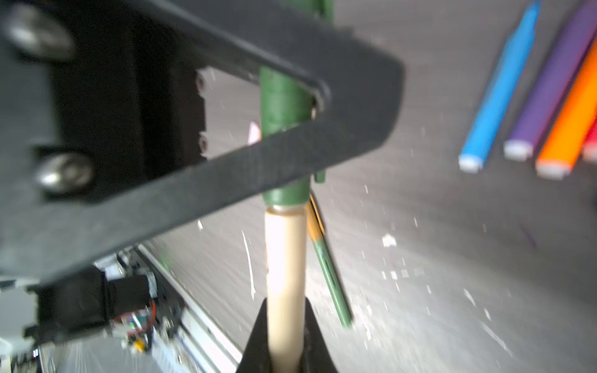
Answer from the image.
Which one is closer to the lens, the spot at pixel x=372, y=345 or the spot at pixel x=229, y=282, in this image?
(1) the spot at pixel x=372, y=345 (2) the spot at pixel x=229, y=282
(1)
Could you tell me how far apart the spot at pixel x=387, y=234 and the spot at pixel x=445, y=248 really are?
(1) 4.4 cm (2) 22.6 cm (3) 13.1 cm (4) 7.6 cm
(1)
Can you estimate how far the spot at pixel x=420, y=243 is from the spot at pixel x=229, y=282?
(1) 23.8 cm (2) 14.2 cm
(1)
Checking: how far is the spot at pixel x=387, y=234 from my camera right now?
(1) 19.4 cm (2) 10.2 cm
(1)
